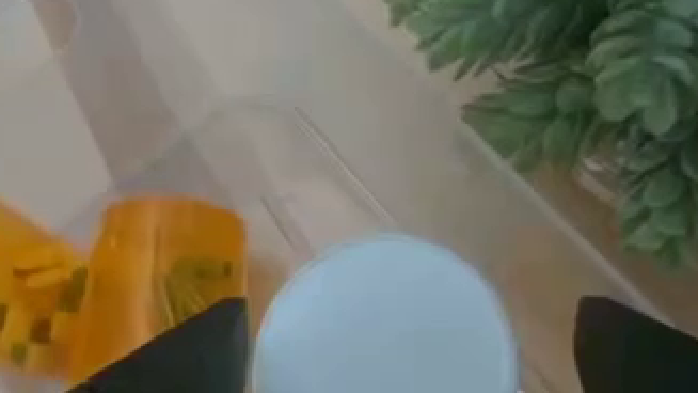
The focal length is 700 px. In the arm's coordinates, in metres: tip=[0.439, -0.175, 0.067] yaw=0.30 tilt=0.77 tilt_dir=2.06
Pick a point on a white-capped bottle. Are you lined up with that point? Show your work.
White-capped bottle: pixel (385, 372)
Where the gripper would land, going straight down: (419, 328)
Error right in the picture: about -0.005 m
Error up in the picture: about -0.007 m
Picture right, in the arm's axes = (cos(yaw), sin(yaw)) = (cos(0.30), sin(0.30)) = (0.955, 0.296)
Picture up, in the arm's axes = (-sin(yaw), cos(yaw)) = (-0.296, 0.955)
Move = error right * picture right + error up * picture up = -0.005 * (0.955, 0.296) + (-0.007) * (-0.296, 0.955) = (-0.003, -0.008) m
Target = tip + move = (0.439, -0.175) + (-0.003, -0.008) = (0.436, -0.183) m
Distance to move = sqrt((-0.003)^2 + (-0.008)^2) = 0.009 m
Lined up (within 0.02 m)? 0.009 < 0.02, so yes
